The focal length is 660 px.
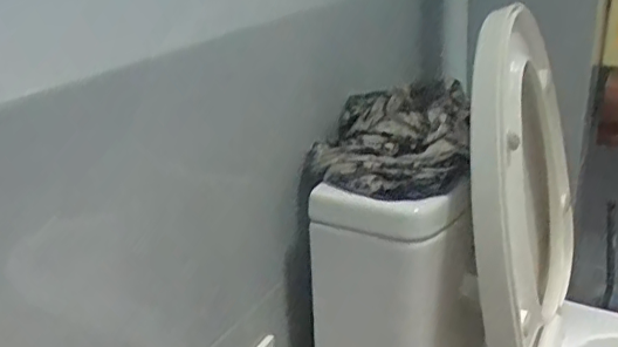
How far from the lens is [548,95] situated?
34.28 inches

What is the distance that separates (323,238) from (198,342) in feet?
0.911

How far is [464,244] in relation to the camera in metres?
0.680

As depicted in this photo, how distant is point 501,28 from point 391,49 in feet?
1.385

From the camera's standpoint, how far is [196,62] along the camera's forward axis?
0.817 metres

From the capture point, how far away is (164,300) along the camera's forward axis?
0.921 meters

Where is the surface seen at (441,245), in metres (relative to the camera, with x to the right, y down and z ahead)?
(0.138, 0.075, 0.681)

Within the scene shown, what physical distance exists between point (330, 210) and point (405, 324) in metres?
0.160

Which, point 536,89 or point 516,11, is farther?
point 536,89

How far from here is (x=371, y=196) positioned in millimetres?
688

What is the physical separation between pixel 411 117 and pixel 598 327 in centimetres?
48.5

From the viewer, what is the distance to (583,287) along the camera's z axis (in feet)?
4.495

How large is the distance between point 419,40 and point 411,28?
23 mm

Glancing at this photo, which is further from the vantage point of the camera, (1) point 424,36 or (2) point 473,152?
(1) point 424,36

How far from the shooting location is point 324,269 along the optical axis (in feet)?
2.445

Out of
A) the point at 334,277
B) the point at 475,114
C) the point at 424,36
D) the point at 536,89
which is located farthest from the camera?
the point at 424,36

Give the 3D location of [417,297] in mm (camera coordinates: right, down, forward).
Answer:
(119, 136, 723)

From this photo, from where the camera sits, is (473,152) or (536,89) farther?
(536,89)

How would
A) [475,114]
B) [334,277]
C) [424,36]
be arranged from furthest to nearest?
1. [424,36]
2. [334,277]
3. [475,114]

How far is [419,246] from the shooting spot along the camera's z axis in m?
0.688

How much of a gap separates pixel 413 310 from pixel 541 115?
31.4 centimetres

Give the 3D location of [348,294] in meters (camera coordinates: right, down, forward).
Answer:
(0.045, 0.138, 0.749)

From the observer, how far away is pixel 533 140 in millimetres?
805
